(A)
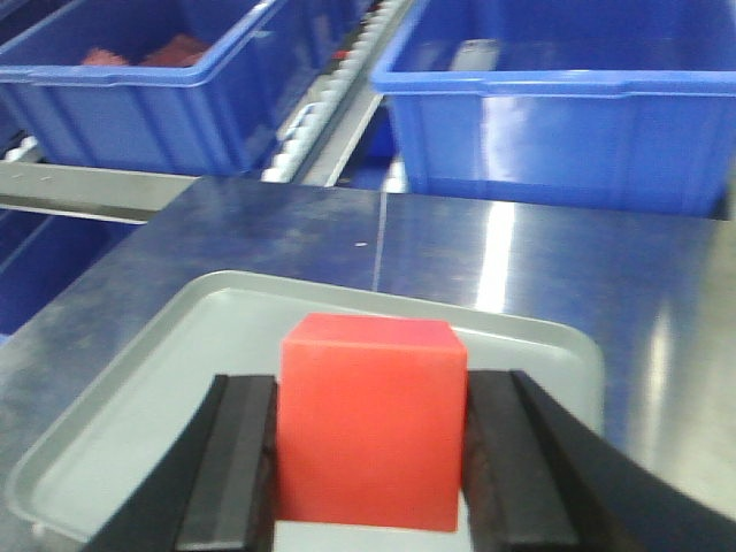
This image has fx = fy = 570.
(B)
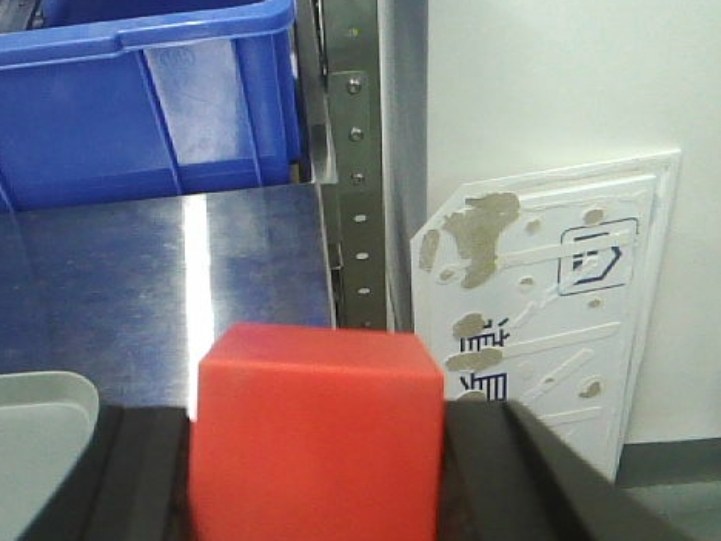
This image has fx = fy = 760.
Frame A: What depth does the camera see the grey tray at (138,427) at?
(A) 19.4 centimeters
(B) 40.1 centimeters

(B) 40.1 centimeters

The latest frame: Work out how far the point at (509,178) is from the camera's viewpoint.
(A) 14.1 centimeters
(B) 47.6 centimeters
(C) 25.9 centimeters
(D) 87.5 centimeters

(D) 87.5 centimeters

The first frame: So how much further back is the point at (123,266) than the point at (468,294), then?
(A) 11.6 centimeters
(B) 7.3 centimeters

(A) 11.6 centimeters

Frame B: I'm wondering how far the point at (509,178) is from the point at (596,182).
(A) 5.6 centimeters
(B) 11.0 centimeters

(B) 11.0 centimeters

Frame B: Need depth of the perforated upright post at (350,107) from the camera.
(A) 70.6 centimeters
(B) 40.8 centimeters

(A) 70.6 centimeters

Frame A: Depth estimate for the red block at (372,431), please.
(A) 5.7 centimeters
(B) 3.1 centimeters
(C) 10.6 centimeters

(C) 10.6 centimeters

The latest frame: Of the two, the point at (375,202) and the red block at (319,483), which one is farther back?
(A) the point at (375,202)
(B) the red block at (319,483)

(A) the point at (375,202)

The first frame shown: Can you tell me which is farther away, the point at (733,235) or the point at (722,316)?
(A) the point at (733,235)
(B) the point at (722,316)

(A) the point at (733,235)

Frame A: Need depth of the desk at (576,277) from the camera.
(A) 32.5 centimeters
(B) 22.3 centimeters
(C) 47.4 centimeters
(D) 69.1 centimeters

(C) 47.4 centimeters

